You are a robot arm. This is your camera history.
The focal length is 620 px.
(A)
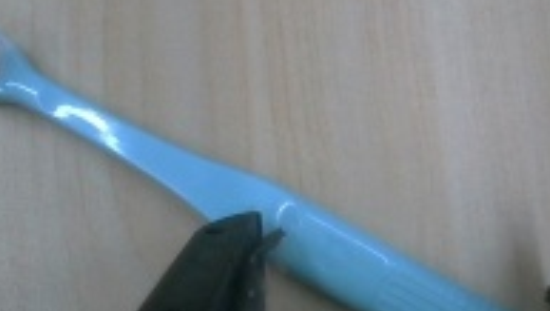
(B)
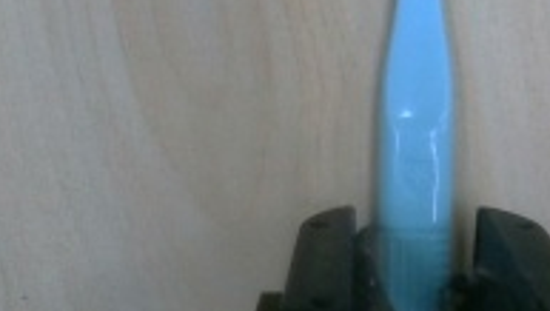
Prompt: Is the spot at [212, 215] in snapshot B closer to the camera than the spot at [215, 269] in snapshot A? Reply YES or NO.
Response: NO

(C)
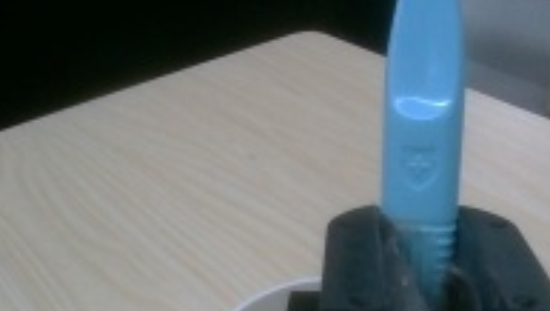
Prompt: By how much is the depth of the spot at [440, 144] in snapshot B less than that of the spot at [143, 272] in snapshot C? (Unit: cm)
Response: 25.8

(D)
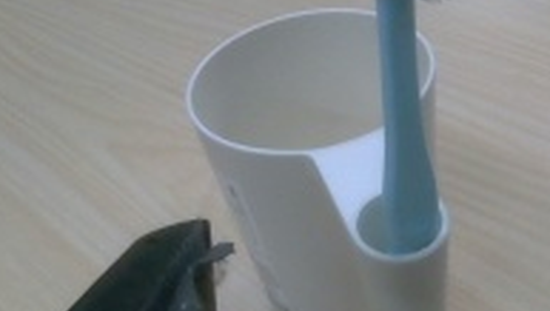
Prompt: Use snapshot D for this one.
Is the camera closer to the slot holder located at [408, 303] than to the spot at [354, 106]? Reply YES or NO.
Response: YES

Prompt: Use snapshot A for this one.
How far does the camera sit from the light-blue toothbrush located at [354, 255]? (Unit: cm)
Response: 10.4

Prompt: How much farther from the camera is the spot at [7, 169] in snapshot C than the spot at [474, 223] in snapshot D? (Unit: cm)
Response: 23.0

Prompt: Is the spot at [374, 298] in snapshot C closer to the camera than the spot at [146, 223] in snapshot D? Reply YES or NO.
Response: YES

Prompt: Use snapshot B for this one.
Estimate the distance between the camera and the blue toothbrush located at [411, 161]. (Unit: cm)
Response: 10.9

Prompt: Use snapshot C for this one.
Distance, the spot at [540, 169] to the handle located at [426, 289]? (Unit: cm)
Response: 34.9

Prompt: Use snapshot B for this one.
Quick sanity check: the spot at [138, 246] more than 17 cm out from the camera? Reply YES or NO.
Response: NO

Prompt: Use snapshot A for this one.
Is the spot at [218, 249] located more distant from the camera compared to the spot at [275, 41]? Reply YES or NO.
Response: NO

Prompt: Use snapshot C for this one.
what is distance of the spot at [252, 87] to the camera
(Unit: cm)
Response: 55.9

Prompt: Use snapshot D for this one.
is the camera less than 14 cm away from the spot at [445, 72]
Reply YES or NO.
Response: NO

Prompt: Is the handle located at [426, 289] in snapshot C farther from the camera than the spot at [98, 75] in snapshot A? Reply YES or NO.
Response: NO

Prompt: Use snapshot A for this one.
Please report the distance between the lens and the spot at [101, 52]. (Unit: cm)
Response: 12.0

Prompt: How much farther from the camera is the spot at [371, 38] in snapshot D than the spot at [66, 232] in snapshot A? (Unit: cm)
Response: 10.2

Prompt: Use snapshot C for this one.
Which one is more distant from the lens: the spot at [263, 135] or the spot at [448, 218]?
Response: spot at [263, 135]

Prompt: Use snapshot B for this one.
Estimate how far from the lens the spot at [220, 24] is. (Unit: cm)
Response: 11.3

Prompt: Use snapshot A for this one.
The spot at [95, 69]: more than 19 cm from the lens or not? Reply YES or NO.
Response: NO

